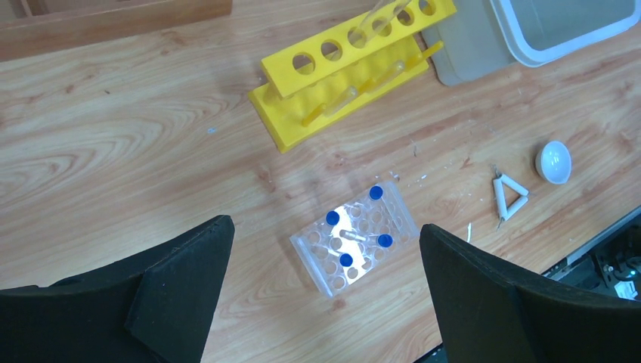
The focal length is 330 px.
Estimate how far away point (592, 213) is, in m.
0.537
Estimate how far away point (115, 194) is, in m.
0.322
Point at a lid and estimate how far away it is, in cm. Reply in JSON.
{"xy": [548, 26], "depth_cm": 45.9}
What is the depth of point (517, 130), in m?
0.497
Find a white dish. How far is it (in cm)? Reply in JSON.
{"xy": [552, 158], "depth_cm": 49.2}
